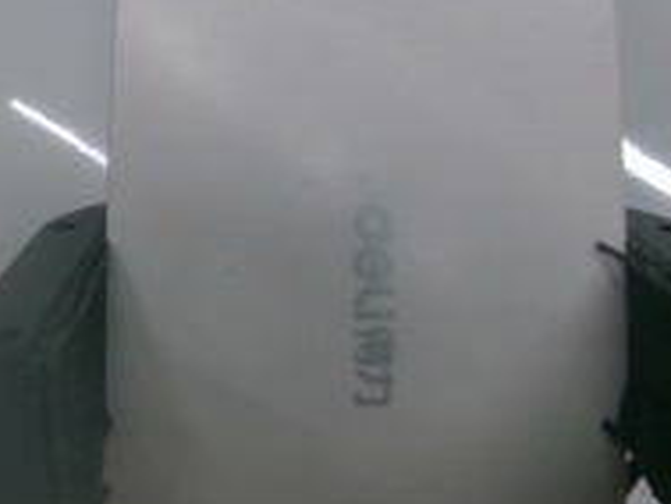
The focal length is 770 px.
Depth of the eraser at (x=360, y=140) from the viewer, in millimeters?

87 mm

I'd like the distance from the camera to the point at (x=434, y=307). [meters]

0.087 m

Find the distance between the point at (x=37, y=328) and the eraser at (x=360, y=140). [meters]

0.040 m

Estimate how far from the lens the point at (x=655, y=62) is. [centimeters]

14.6 cm

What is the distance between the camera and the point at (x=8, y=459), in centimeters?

7.0 cm

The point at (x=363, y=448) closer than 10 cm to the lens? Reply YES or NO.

YES

